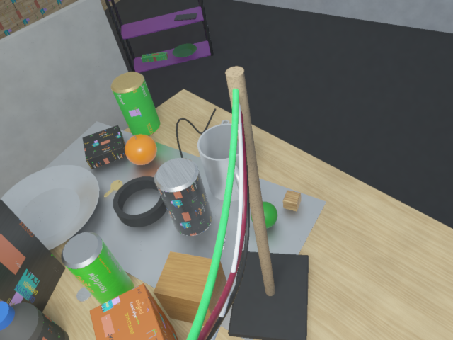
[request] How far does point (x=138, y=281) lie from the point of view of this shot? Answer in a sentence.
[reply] The range from the camera to point (x=138, y=281) is 0.60 m.
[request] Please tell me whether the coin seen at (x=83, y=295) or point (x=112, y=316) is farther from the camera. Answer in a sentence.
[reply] Given the coin seen at (x=83, y=295) and point (x=112, y=316), the farther one from the lens is the coin seen at (x=83, y=295).
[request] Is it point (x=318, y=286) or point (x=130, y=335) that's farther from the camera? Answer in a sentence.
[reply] Of the pair point (x=318, y=286) and point (x=130, y=335), the one farther out is point (x=318, y=286).
